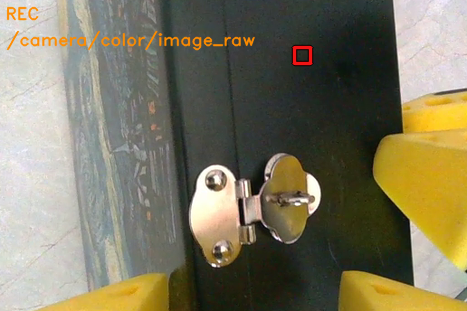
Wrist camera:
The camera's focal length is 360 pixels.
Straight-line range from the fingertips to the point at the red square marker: 66 mm.
